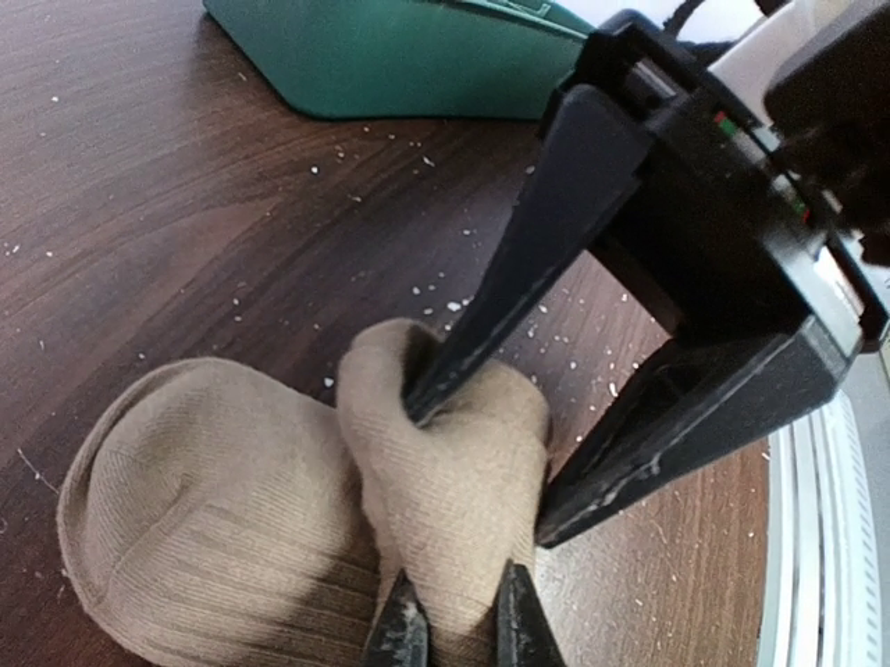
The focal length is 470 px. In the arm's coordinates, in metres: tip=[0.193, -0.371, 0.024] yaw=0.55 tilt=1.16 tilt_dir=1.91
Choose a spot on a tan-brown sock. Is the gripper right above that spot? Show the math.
Tan-brown sock: pixel (452, 485)
Where the gripper would land: (461, 585)
Error right in the image ≈ -0.010 m
Error up in the image ≈ 0.017 m
Image right, in the arm's axes = (cos(yaw), sin(yaw)) = (cos(0.55), sin(0.55)) = (0.853, 0.523)
Image up, in the arm's axes = (-sin(yaw), cos(yaw)) = (-0.523, 0.853)
Move = error right × image right + error up × image up = -0.010 × (0.853, 0.523) + 0.017 × (-0.523, 0.853) = (-0.017, 0.009) m
New position = tip + move = (0.193, -0.371) + (-0.017, 0.009) = (0.176, -0.362) m
Distance to move = √((-0.017)² + 0.009²) = 0.019 m
Lined up (within 0.02 m)? 0.019 < 0.02, so yes
